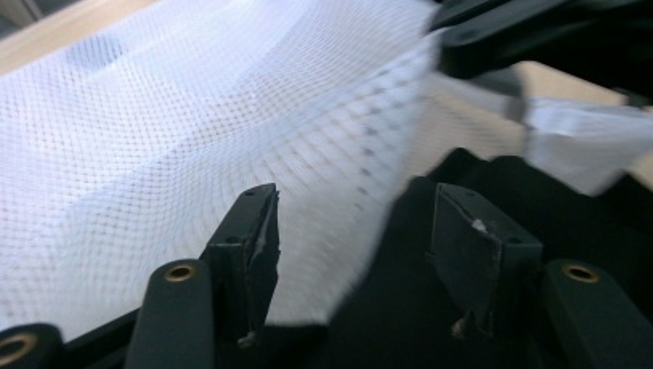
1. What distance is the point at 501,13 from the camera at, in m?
The camera is 0.113 meters from the point at 501,13.
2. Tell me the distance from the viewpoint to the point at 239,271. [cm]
I'd estimate 7.0 centimeters.
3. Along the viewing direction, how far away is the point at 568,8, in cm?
Depth: 10.7 centimeters.
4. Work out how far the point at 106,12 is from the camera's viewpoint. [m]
Approximately 0.375 meters.
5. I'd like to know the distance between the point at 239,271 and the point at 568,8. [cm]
It's about 12.4 centimeters.
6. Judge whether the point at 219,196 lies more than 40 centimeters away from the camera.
No.
